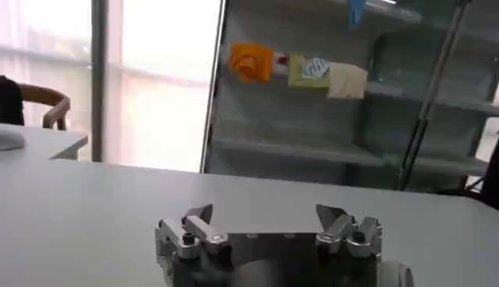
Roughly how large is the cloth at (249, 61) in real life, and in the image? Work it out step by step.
Physical span ~ 18.0 cm
Edge pixels: (230, 60), (272, 64)
Span in pixels = sqrt((272 - 230)**2 + (64 - 60)**2) = 42 px
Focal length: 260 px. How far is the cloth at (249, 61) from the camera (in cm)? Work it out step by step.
Distance from the camera = focal length * physical span / span in pixels = 260 * 18.0 / 42 = 111.4 cm
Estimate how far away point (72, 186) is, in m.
0.475
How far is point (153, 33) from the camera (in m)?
1.547
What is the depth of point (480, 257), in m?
0.482
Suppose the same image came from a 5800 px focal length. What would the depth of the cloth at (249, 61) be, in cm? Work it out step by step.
Distance from the camera = focal length * physical span / span in pixels = 5800 * 18.0 / 42 = 2485.7 cm
